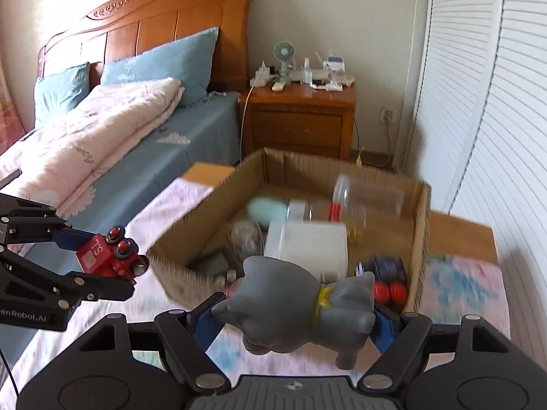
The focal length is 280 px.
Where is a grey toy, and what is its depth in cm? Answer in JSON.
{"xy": [280, 306], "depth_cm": 11.3}
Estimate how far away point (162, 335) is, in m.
0.08
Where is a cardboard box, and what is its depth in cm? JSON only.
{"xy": [269, 172], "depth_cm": 43.5}
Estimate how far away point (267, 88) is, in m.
1.12
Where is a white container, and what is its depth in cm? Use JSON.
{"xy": [315, 246], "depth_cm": 28.4}
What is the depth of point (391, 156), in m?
1.53
